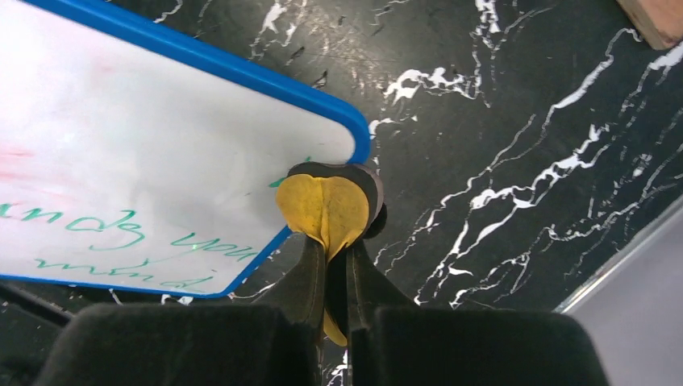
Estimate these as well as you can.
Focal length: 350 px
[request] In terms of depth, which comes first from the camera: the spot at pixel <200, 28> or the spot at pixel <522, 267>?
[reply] the spot at pixel <200, 28>
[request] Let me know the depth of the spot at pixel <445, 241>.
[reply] around 276 millimeters
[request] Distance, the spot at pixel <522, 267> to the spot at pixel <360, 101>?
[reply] around 199 millimeters
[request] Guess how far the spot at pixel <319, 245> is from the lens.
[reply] around 123 millimeters
